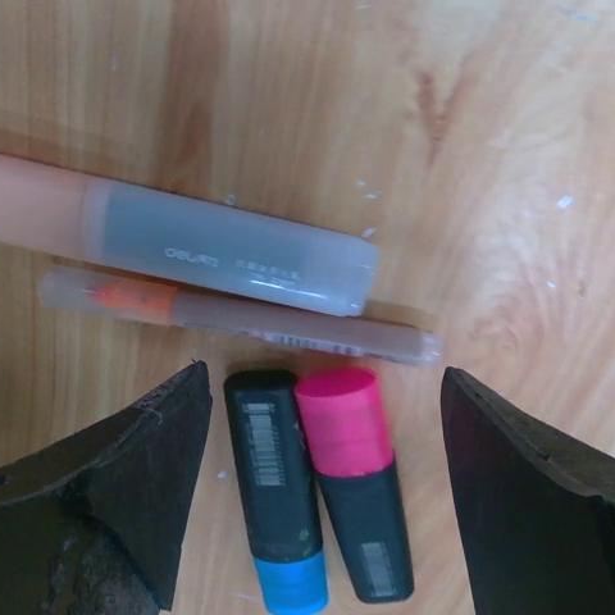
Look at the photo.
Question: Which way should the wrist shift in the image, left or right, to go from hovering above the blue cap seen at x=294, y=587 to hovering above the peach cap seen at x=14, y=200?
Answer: left

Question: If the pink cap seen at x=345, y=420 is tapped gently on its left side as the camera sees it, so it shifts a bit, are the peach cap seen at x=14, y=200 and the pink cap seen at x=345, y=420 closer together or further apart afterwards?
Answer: further apart

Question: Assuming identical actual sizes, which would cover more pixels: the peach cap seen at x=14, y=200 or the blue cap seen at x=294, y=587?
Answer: the peach cap

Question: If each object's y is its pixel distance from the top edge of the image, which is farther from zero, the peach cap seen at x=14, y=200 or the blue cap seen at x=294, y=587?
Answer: the blue cap

